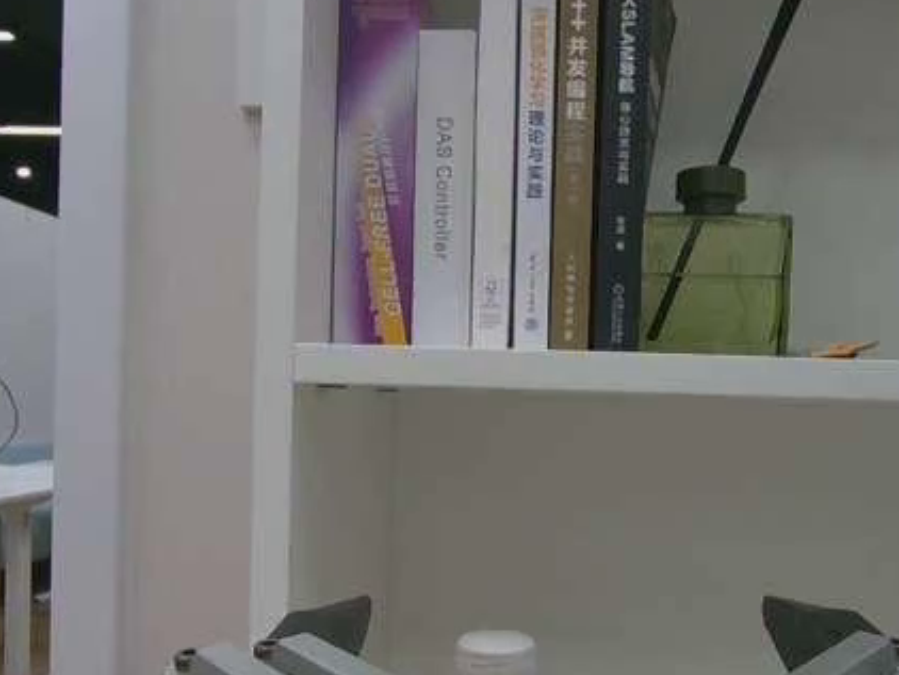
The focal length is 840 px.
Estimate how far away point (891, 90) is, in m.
0.598
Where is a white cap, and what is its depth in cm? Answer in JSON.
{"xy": [491, 659], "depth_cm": 39.9}
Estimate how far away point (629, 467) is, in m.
0.610
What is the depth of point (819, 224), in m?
0.603
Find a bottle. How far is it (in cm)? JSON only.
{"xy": [718, 260], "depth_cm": 48.1}
